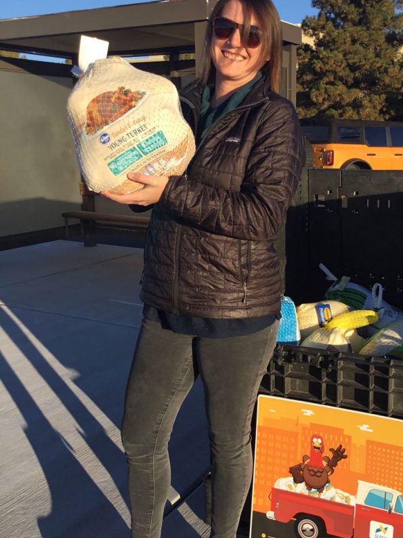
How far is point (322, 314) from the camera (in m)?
2.689
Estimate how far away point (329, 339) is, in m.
2.439
